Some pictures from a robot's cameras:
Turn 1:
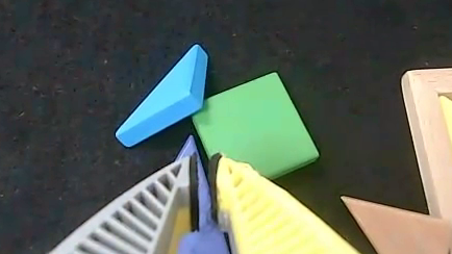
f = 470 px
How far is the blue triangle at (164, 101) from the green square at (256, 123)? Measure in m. Taking depth into account, the blue triangle at (164, 101) and the green square at (256, 123) are 0.033 m apart.
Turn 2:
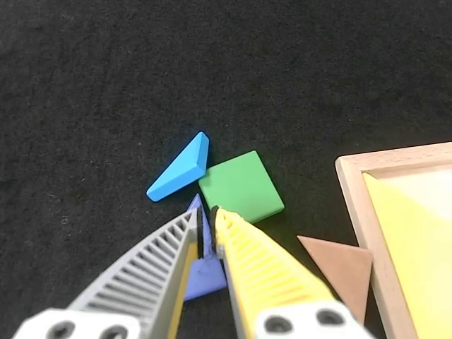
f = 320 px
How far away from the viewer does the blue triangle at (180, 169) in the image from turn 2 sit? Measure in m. The z-distance from the camera to the blue triangle at (180, 169) in the image from turn 2 is 0.165 m.
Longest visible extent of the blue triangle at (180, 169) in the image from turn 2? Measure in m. At full length, the blue triangle at (180, 169) in the image from turn 2 measures close to 0.040 m.
